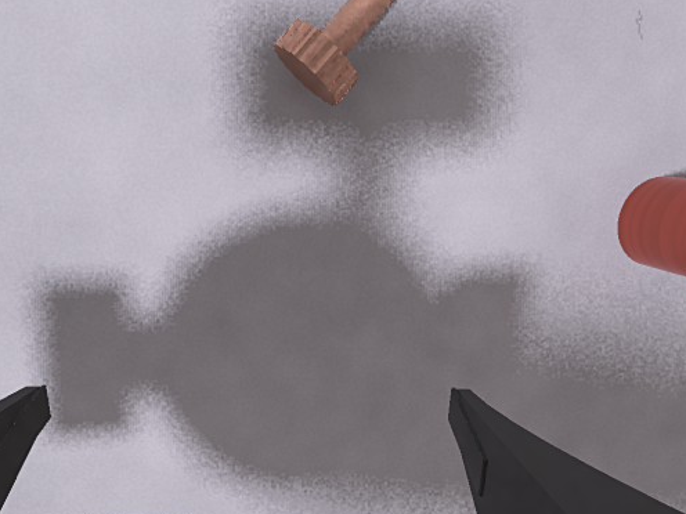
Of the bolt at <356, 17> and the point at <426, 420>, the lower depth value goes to the bolt at <356, 17>.
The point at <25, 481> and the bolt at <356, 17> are 5in apart.
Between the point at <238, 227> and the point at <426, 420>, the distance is 3in.
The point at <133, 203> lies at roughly 5in from the camera.
